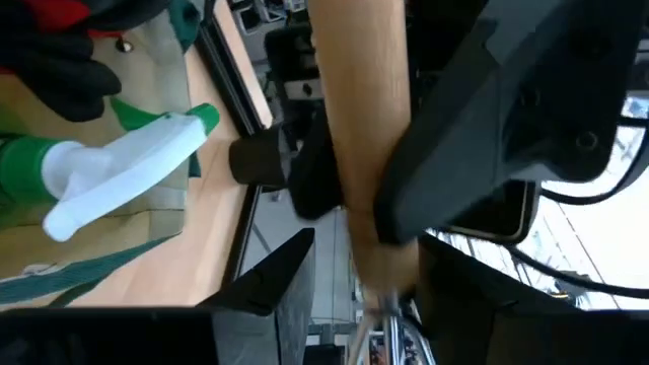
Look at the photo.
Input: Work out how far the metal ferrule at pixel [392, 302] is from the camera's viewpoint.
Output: Depth: 8.0 centimeters.
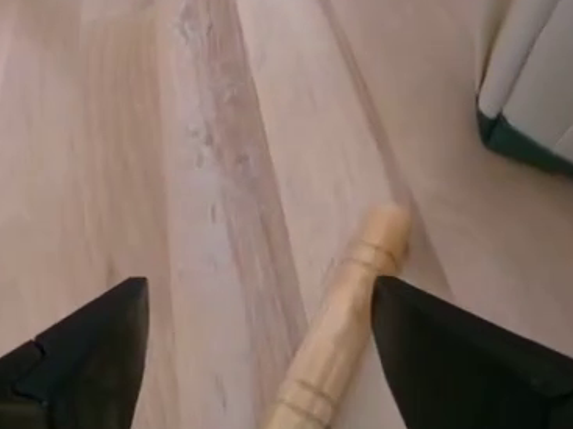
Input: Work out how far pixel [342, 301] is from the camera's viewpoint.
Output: Depth: 16.5 centimeters.
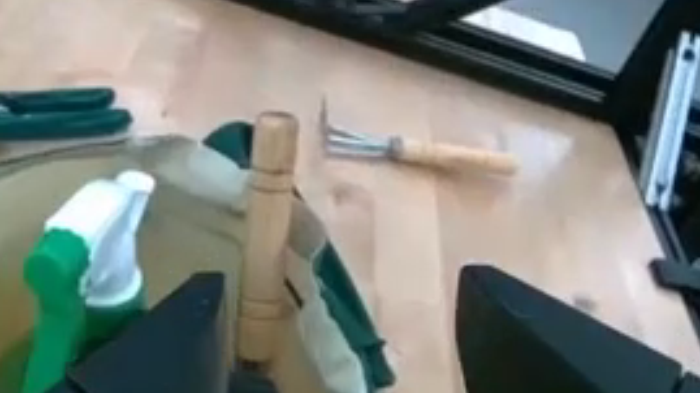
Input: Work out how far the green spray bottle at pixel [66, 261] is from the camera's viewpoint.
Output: Depth: 21.3 centimeters.
